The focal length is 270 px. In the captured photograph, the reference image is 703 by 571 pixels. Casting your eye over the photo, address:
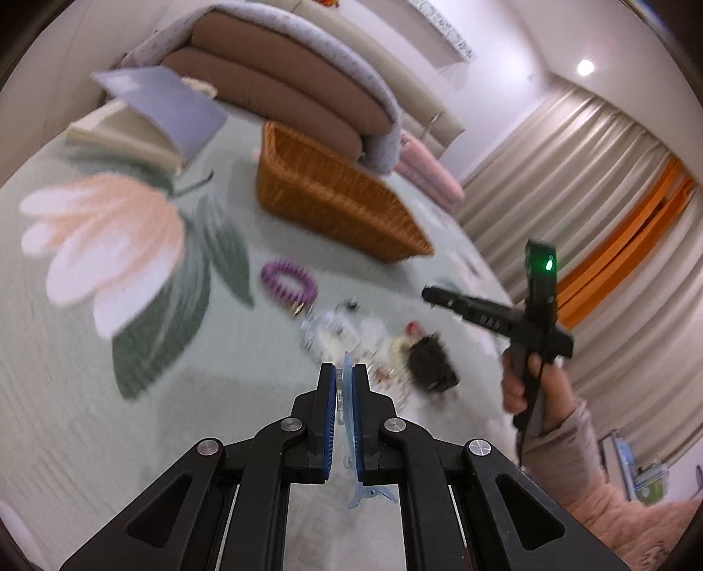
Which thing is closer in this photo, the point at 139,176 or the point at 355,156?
the point at 139,176

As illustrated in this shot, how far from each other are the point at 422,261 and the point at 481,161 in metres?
2.32

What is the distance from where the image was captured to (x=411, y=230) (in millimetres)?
447

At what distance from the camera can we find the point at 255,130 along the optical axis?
0.46 metres

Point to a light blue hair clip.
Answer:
[349, 413]

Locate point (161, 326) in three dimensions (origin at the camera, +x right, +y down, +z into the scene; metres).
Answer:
(-0.117, 0.016, 0.142)

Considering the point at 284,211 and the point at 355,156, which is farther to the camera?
the point at 355,156

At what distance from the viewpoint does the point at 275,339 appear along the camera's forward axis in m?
0.20

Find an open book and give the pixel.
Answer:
(143,122)

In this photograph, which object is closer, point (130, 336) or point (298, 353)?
point (130, 336)

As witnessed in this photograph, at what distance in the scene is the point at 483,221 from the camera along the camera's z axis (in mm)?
2049

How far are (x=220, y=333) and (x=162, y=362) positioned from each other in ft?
0.16

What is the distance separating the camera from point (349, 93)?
574 mm

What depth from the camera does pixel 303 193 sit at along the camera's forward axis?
0.875 feet

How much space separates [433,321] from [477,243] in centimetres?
199.1

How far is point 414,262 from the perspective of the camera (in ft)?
1.70

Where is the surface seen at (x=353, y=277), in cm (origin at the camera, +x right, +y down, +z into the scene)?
(0.8, -2.8, 32.7)

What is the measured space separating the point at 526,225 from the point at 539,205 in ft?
0.70

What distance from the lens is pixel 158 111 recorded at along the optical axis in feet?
0.65
